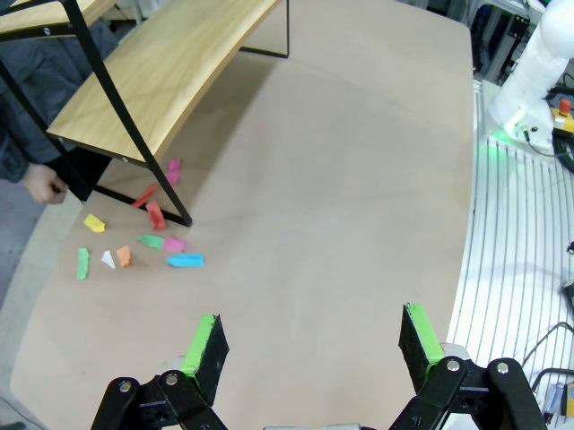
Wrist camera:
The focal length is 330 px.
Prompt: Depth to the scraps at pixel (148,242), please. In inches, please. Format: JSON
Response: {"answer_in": 17.7}

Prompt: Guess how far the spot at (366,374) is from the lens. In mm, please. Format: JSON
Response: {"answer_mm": 376}

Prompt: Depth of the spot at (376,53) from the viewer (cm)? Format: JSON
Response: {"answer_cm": 62.7}

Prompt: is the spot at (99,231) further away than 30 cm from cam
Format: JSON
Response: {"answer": true}

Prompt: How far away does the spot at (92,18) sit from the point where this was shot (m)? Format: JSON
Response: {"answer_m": 0.169}

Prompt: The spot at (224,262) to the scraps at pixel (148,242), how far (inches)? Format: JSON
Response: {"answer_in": 4.8}

